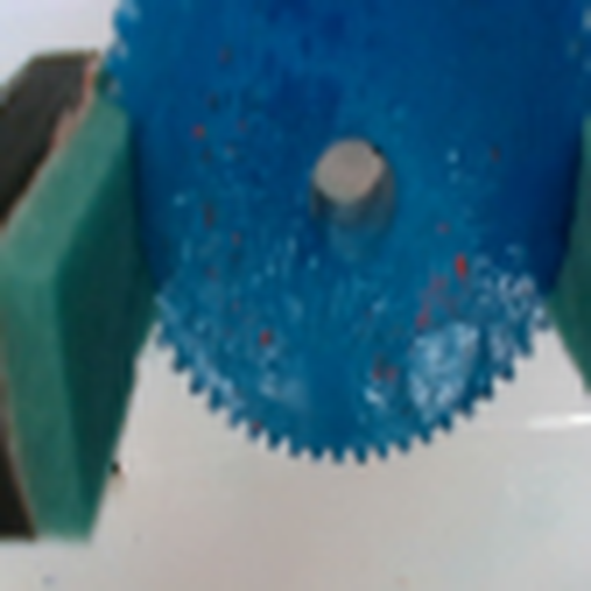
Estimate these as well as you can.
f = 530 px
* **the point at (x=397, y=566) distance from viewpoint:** 44.9 cm
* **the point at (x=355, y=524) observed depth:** 43.7 cm
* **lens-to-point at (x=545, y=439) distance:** 43.3 cm
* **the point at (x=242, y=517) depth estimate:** 43.9 cm
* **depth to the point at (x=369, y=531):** 43.8 cm
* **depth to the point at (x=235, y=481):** 43.5 cm
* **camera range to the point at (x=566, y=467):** 43.5 cm
